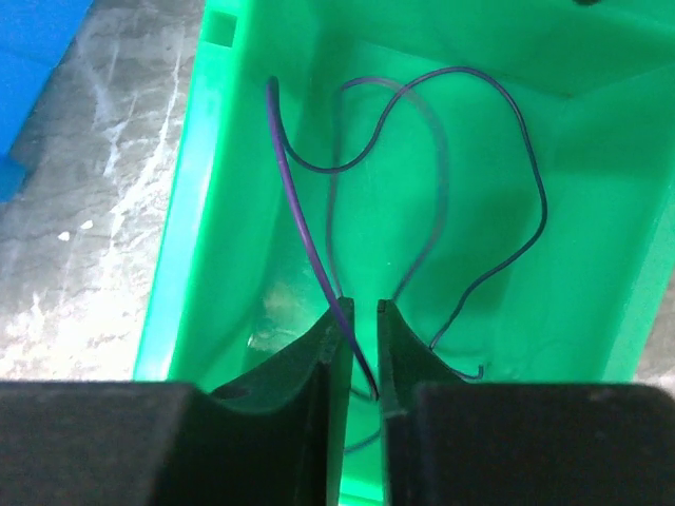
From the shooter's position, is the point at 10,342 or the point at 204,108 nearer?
the point at 204,108

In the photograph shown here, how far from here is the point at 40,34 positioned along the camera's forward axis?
6.34 inches

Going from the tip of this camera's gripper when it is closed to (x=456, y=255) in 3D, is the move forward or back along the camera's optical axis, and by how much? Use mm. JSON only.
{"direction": "forward", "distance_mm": 32}

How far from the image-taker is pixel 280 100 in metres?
0.14

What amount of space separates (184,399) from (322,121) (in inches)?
6.00

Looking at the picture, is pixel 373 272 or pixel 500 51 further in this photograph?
pixel 373 272

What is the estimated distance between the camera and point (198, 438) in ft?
0.13

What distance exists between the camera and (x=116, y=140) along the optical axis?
185mm

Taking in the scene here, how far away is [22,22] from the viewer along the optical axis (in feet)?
0.50

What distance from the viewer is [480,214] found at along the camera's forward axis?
0.582ft

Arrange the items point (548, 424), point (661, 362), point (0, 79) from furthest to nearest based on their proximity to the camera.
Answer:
1. point (661, 362)
2. point (0, 79)
3. point (548, 424)

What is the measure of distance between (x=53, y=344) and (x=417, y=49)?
18.9 cm

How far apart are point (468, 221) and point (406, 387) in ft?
0.38

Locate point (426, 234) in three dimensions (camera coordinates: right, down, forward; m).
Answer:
(0.036, -0.007, 0.181)

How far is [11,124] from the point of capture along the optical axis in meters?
0.18

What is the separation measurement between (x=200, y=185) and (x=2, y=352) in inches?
6.19

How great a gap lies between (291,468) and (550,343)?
0.344 ft

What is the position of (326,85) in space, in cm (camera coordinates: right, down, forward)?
(-0.4, -6.3, 17.3)

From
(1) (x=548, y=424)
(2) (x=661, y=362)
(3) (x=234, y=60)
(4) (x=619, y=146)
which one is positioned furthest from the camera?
(2) (x=661, y=362)

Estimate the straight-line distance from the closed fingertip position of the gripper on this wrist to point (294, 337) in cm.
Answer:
5.4

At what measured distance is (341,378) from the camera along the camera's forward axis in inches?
4.69

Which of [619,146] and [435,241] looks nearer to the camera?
[619,146]

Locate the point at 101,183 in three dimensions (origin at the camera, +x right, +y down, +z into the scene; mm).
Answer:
(-92, -27, 189)

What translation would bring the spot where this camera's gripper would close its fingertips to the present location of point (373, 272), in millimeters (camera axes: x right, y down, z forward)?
(6, -10, 36)

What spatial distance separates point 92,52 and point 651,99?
0.19 meters

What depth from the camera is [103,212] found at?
0.19 metres

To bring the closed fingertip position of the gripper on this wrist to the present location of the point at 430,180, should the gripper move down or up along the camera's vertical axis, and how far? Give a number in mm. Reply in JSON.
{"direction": "up", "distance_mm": 46}
